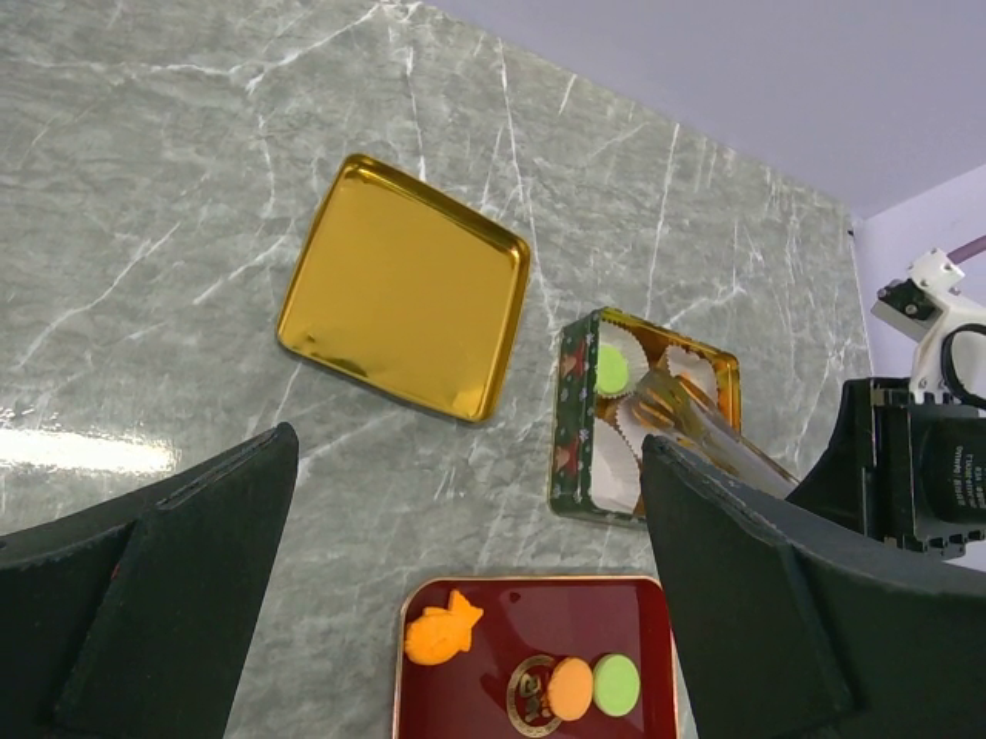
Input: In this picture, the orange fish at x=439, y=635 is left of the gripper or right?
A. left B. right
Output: A.
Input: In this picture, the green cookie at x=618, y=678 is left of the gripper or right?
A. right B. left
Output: A.
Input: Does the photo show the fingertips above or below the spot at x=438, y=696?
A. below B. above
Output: B.
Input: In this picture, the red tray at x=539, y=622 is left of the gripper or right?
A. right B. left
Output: A.
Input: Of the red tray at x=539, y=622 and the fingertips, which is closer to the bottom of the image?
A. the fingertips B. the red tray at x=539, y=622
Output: B.
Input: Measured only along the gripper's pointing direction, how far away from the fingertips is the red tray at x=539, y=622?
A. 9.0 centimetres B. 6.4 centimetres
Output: B.
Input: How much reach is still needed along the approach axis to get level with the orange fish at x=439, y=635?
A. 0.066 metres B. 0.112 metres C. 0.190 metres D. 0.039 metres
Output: D.
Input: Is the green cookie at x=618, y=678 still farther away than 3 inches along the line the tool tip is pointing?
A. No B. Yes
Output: A.
